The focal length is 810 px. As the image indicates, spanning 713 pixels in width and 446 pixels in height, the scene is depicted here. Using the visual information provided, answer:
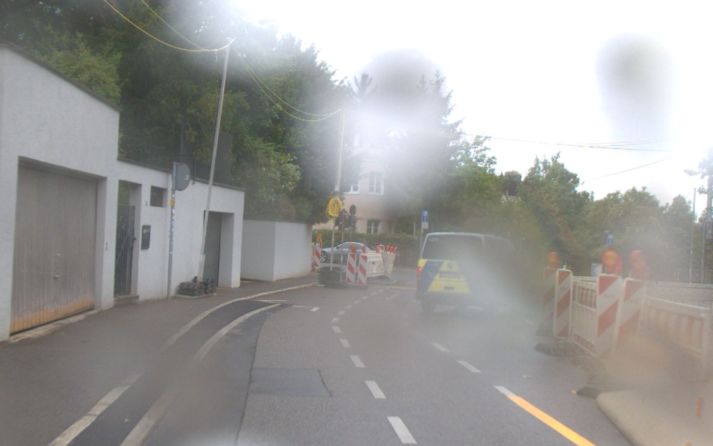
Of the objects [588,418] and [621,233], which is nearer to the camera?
[588,418]

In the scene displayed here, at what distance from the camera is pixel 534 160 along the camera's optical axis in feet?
251

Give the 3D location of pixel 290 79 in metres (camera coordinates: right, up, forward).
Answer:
(-2.73, 5.58, 33.38)

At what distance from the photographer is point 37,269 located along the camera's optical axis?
1131 centimetres

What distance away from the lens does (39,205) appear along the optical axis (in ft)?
37.5

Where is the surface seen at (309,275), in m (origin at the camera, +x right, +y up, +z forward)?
(-1.93, -2.04, 33.04)

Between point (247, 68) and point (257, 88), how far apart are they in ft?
3.84

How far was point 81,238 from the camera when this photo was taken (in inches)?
531

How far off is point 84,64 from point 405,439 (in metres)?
13.2

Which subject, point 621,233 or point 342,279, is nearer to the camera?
point 342,279

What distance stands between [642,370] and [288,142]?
2178 centimetres

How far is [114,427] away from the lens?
6.21 metres

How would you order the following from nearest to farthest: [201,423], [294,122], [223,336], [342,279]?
[201,423] → [223,336] → [342,279] → [294,122]

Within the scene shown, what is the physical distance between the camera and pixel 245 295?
21489 mm

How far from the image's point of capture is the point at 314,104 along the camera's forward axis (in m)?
32.5

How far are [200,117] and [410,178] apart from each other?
3531cm

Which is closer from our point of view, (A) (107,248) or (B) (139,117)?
(A) (107,248)

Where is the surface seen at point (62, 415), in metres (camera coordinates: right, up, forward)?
(-2.41, -1.50, 6.54)

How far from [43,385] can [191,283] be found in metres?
11.4

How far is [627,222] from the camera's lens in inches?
2226

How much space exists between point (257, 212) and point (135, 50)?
977 cm

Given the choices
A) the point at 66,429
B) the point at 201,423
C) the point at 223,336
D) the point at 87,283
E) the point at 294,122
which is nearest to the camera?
the point at 66,429

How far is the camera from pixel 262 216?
2836 centimetres
